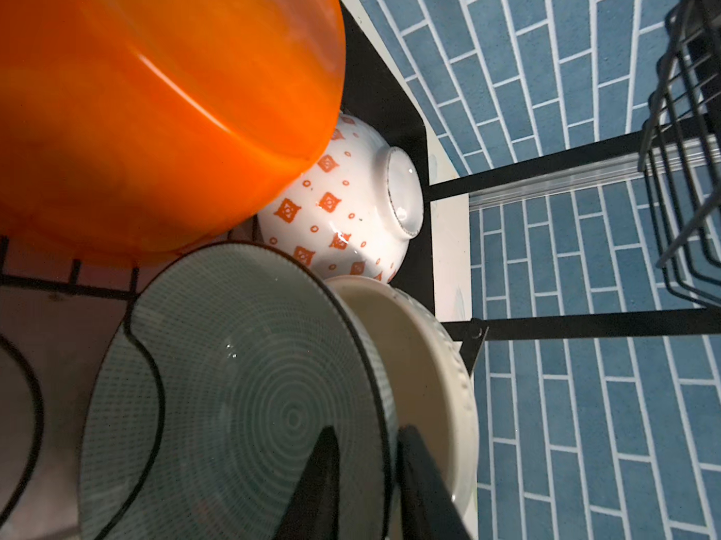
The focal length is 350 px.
- Which way should the gripper drift, right or left, to bump into the pale green bowl at (236, 404)?
A) right B) left
- B
- Of two statements, 'the orange bowl at (76, 82) is left of the centre' and 'the orange bowl at (76, 82) is right of the centre', which is false, the first or the second?
A) the first B) the second
- B
- Suppose another picture is butted against this photo's right edge. Is the pale green bowl at (236, 404) nearer that shared border than the opposite edge?
A) no B) yes
- A
- Which way should I slide the picture under the crop box to centre the orange bowl at (76, 82), left or right?
A) right B) left
- A
